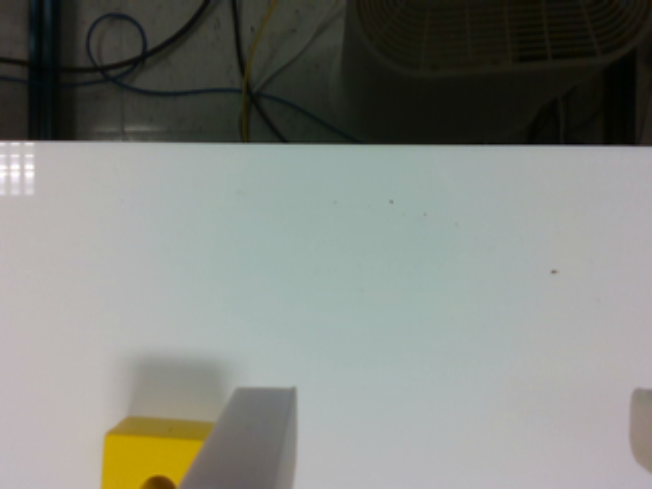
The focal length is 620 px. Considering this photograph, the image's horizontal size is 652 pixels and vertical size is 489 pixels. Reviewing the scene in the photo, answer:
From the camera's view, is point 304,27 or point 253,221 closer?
point 253,221

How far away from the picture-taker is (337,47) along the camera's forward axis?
1.293 m

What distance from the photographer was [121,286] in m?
0.299

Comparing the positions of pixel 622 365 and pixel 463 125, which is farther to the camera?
pixel 463 125

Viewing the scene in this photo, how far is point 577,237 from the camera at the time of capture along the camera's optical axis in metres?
0.303

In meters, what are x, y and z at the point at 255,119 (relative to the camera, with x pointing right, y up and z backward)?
(-0.148, 0.257, -1.291)

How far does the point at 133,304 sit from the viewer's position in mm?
298

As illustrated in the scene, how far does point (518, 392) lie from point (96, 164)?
0.229 m

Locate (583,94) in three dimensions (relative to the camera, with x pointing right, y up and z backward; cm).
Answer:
(53.6, 31.2, -132.0)

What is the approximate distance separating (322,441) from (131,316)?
10.8 cm

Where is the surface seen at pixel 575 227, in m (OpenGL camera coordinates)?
(0.119, 0.008, -0.303)

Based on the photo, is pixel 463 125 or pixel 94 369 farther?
pixel 463 125

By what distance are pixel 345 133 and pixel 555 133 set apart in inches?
17.36

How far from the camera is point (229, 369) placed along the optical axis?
296mm

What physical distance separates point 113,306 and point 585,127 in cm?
123.9

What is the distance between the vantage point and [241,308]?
29.9 centimetres

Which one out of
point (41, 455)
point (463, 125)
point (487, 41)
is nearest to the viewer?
point (41, 455)

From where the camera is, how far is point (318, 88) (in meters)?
1.295

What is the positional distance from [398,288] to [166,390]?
12.0 centimetres

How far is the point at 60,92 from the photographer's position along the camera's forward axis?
128.4 centimetres

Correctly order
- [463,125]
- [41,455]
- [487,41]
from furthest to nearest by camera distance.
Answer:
1. [463,125]
2. [487,41]
3. [41,455]

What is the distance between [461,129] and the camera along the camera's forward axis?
1205 mm

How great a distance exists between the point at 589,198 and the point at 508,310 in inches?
2.64
